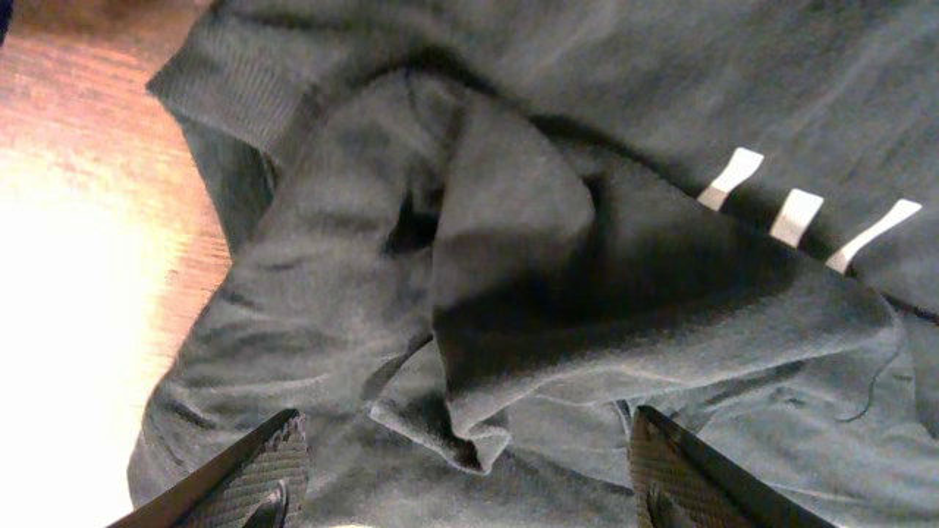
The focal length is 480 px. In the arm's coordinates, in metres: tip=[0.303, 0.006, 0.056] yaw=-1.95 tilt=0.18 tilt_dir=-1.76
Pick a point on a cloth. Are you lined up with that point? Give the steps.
Cloth: at (418, 324)
Spot straight below the gripper: (437, 310)
Error right in the image ≈ -0.005 m
Error up in the image ≈ -0.005 m
Image right, in the arm's axes = (cos(yaw), sin(yaw)) = (cos(-1.95), sin(-1.95)) = (-0.370, -0.929)
Image up, in the arm's axes = (-sin(yaw), cos(yaw)) = (0.929, -0.370)
Move = error right × image right + error up × image up = -0.005 × (-0.370, -0.929) + (-0.005) × (0.929, -0.370) = (-0.003, 0.006) m
Target = tip + move = (0.303, 0.006) + (-0.003, 0.006) = (0.300, 0.012) m
Length of the move = √((-0.003)² + 0.006²) = 0.007 m
Lined up (within 0.02 m)? 0.007 < 0.02, so yes
